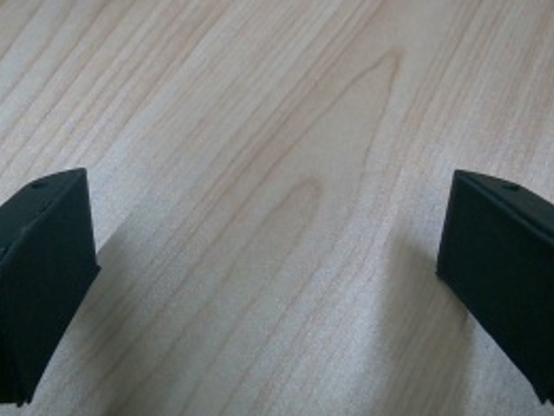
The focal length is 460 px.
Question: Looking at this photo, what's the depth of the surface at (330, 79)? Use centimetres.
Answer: 12.8 cm

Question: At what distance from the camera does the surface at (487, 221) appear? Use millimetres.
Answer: 85 mm

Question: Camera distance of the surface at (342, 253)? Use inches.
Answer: 4.2 in

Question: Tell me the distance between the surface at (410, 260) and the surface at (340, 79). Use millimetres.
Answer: 53 mm

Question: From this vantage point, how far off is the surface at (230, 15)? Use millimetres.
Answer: 135 mm

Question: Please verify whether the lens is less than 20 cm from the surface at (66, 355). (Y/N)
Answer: Y

